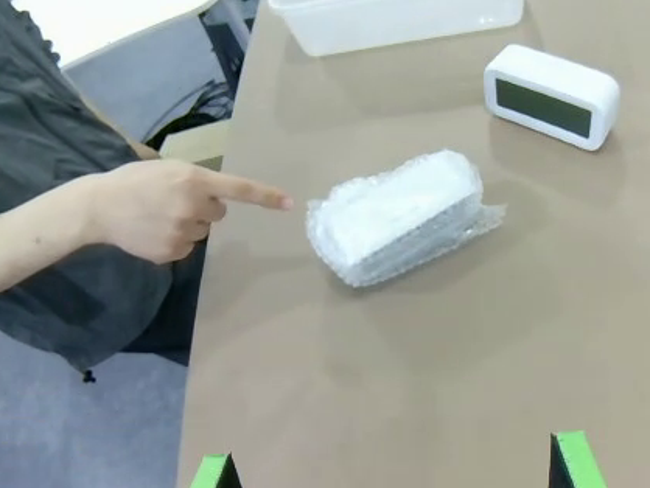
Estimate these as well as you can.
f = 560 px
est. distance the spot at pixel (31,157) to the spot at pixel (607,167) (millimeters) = 623
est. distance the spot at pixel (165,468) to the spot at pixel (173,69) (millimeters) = 1811
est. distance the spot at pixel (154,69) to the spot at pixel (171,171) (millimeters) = 2426
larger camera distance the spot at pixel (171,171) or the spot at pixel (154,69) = spot at pixel (154,69)
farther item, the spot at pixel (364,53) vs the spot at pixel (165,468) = spot at pixel (165,468)
